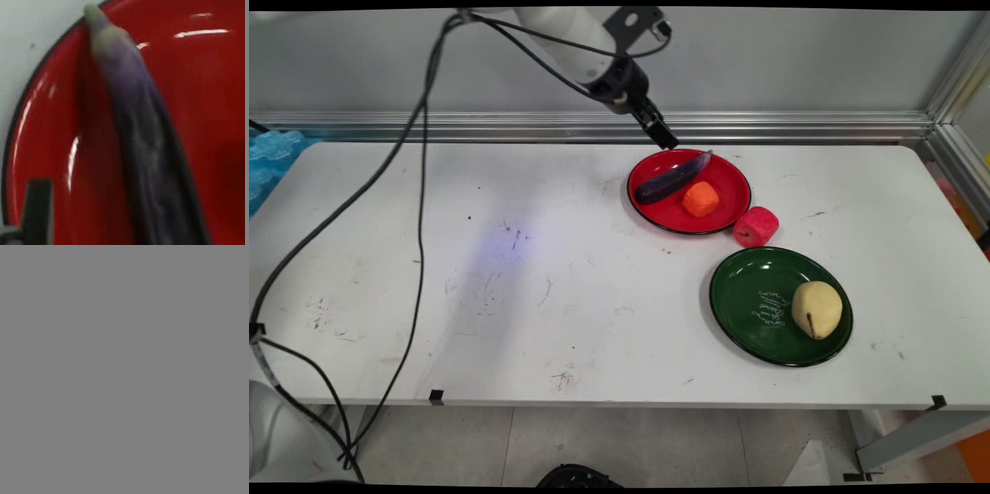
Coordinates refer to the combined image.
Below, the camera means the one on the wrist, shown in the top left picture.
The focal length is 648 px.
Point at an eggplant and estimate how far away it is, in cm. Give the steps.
Pixel: (149, 161)
Edges: (122, 160), (179, 143)
Size in the image = √((179 - 122)² + (160 - 143)²) = 59 px
Physical size ≈ 2.9 cm
Depth = focal length · physical size / size in the image = 648 · 2.9 / 59 = 31.9 cm
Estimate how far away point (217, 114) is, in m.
0.366
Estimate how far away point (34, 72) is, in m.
0.362
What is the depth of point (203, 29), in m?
0.385
